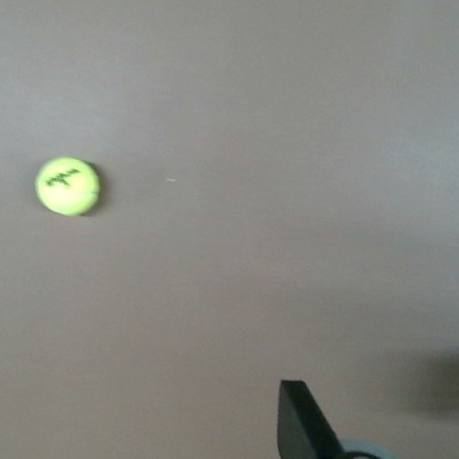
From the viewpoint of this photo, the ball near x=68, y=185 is 58.5 centimetres away.
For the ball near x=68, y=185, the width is 7.3 centimetres.
